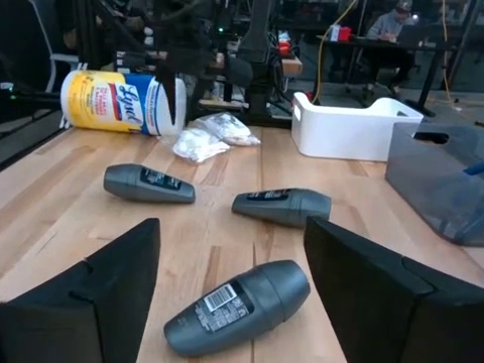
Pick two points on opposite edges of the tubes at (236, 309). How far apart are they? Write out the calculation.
Physical size ≈ 4.3 cm
Endpoints: (223, 283), (251, 339)
Apparent size = √((251 - 223)² + (339 - 283)²) = 63 px
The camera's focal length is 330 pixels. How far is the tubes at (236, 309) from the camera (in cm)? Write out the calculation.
Distance from the camera = focal length × physical size / apparent size = 330 × 4.3 / 63 = 22.5 cm
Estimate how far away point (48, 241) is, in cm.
33.6
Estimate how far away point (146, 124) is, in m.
0.584
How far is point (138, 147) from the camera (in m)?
0.566
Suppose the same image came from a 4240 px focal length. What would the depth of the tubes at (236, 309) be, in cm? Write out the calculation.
Distance from the camera = focal length × physical size / apparent size = 4240 × 4.3 / 63 = 289.4 cm
